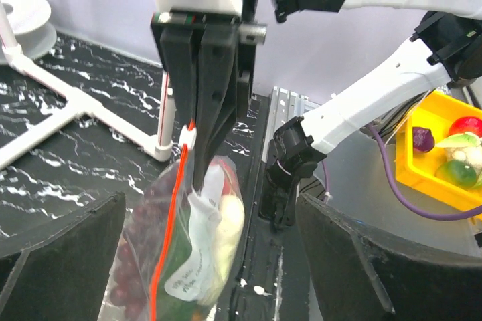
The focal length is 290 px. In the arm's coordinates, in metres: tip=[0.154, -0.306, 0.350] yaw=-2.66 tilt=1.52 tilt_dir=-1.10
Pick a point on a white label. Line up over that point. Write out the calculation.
White label: at (186, 285)
Spot straight below the gripper: (178, 262)
Gap right in the picture ≈ 0.012 m
Gap up in the picture ≈ -0.010 m
Picture right, in the arm's axes = (cos(yaw), sin(yaw)) = (cos(-2.66), sin(-2.66)) = (-0.886, -0.463)
Picture up, in the arm's axes = (-sin(yaw), cos(yaw)) = (0.463, -0.886)
Move = gap right * picture right + gap up * picture up = 0.012 * (-0.886, -0.463) + (-0.010) * (0.463, -0.886) = (-0.015, 0.003) m
New position = tip + move = (0.154, -0.306) + (-0.015, 0.003) = (0.139, -0.303) m
Distance to move = sqrt((-0.015)^2 + 0.003^2) = 0.015 m
Lined up before moving (within 0.02 m)? 0.015 < 0.02, so yes
